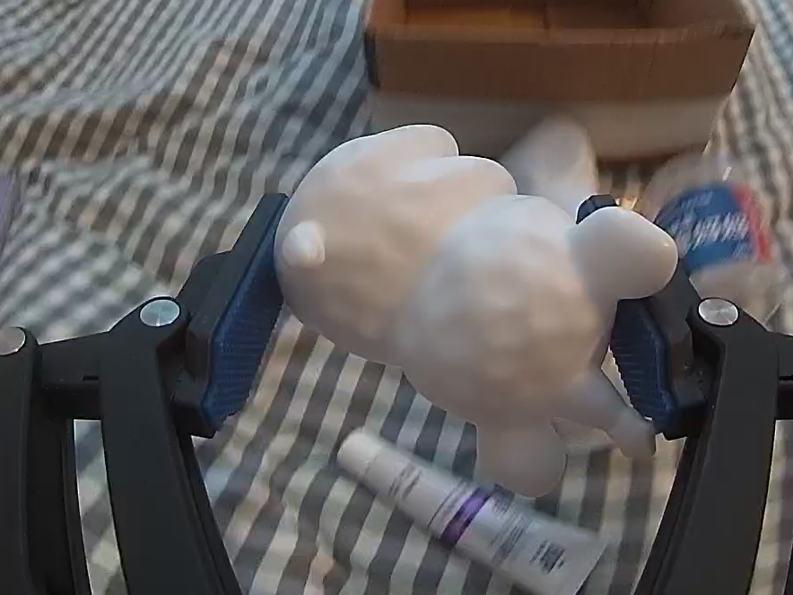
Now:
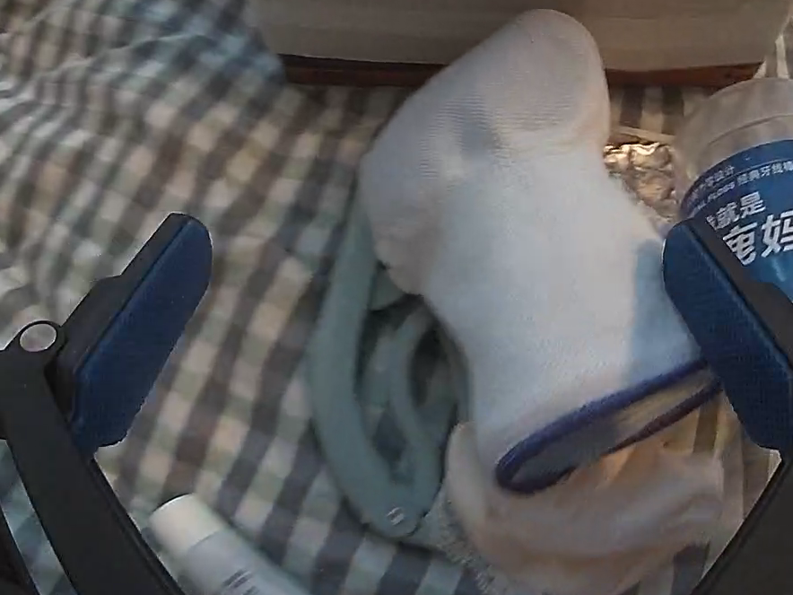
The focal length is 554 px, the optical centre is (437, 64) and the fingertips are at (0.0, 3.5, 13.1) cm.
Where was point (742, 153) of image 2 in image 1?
[686, 198]
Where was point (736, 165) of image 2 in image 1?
[681, 211]
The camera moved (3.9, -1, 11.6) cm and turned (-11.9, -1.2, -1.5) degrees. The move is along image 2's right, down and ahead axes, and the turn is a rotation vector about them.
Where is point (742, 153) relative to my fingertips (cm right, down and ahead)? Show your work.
In image 1: (686, 198)
Lens distortion: too large to triangulate
Depth ≈ 14.0 cm
Right of the camera ≈ 8.8 cm
Down from the camera ≈ 2.5 cm
From the fingertips = (right, down, depth) - fingertips = (8.8, 2.5, 14.0) - (0.0, 3.5, 13.1) = (8.8, -1.0, 0.9) cm
Between the fingers? no
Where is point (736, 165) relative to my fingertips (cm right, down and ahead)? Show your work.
In image 1: (681, 211)
Lens distortion: too large to triangulate
Depth ≈ 13.9 cm
Right of the camera ≈ 8.5 cm
Down from the camera ≈ 2.9 cm
From the fingertips = (right, down, depth) - fingertips = (8.5, 2.9, 13.9) - (0.0, 3.5, 13.1) = (8.5, -0.6, 0.8) cm
Between the fingers? no
